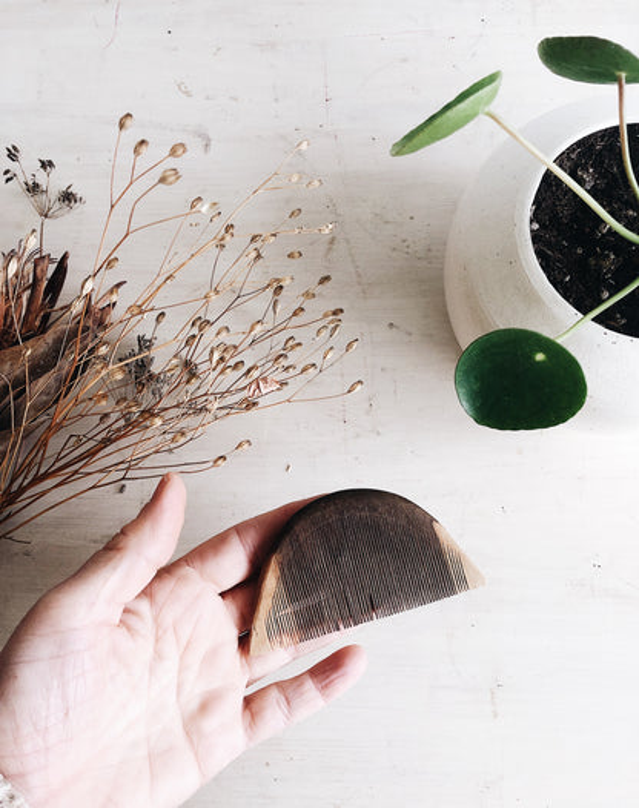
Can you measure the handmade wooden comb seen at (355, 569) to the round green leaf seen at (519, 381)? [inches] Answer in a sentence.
The vector from the handmade wooden comb seen at (355, 569) to the round green leaf seen at (519, 381) has a length of 4.3 inches.
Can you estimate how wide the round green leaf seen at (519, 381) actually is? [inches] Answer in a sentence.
The physical width of the round green leaf seen at (519, 381) comes out to 1.7 inches.
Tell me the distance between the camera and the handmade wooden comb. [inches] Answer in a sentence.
The camera sees the handmade wooden comb at a depth of 18.3 inches.
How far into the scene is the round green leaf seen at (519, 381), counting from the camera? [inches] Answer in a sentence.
Along the camera's viewing axis, the round green leaf seen at (519, 381) is 15.8 inches out.
